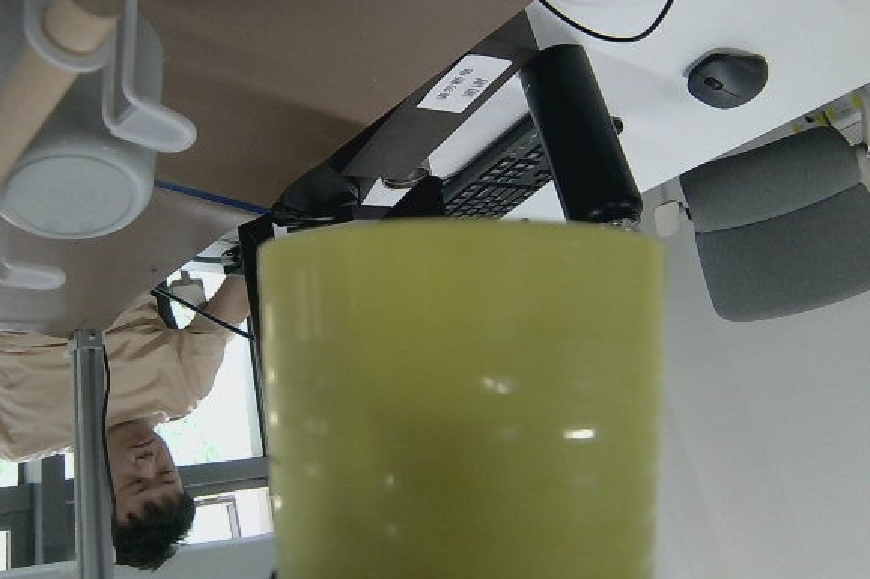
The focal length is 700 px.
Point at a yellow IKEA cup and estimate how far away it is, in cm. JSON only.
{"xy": [464, 370], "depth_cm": 10.7}
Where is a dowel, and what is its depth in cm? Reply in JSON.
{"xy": [82, 17], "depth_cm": 15.6}
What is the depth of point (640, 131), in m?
0.911
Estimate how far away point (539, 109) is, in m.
0.691
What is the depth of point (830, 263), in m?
1.740
